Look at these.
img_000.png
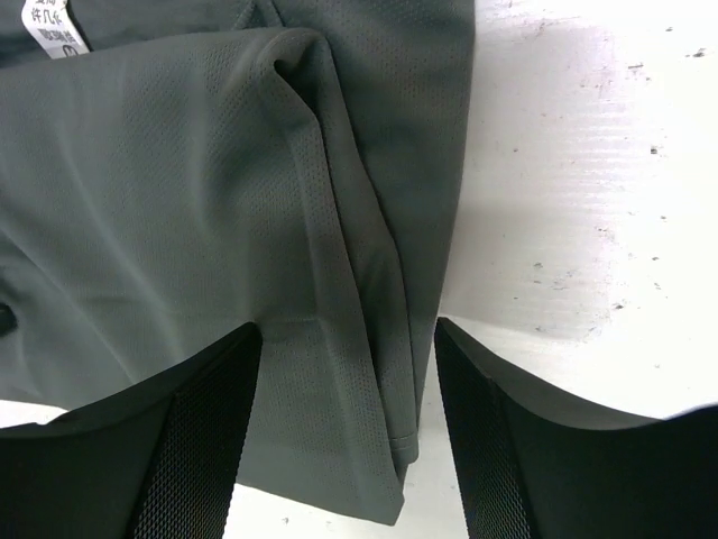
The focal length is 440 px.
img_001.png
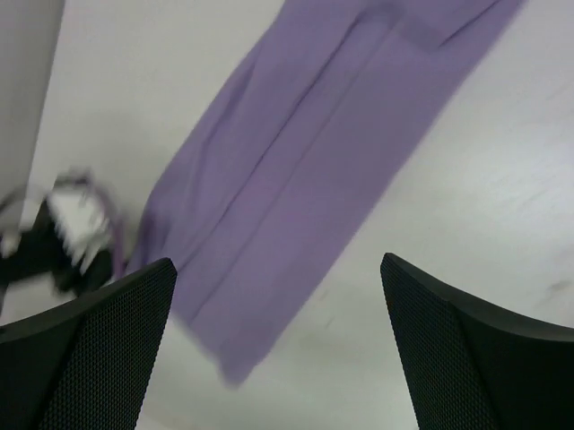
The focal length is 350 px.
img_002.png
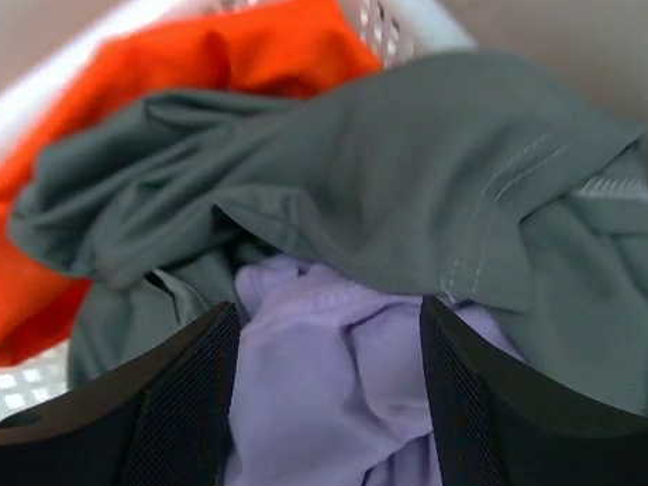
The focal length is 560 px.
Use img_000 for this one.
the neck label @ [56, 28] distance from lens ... 16 cm
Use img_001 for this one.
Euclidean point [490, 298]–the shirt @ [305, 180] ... 21 cm
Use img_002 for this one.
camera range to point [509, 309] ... 16 cm
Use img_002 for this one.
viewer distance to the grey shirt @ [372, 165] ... 19 cm
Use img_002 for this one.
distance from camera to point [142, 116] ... 23 cm
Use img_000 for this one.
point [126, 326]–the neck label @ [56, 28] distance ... 12 cm
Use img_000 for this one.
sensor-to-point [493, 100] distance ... 12 cm
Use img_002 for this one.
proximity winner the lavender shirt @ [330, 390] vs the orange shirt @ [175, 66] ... The lavender shirt
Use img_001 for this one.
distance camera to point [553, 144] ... 30 cm
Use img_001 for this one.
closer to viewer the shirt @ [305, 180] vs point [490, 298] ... Point [490, 298]
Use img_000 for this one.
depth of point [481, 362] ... 10 cm
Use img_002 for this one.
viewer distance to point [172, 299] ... 22 cm
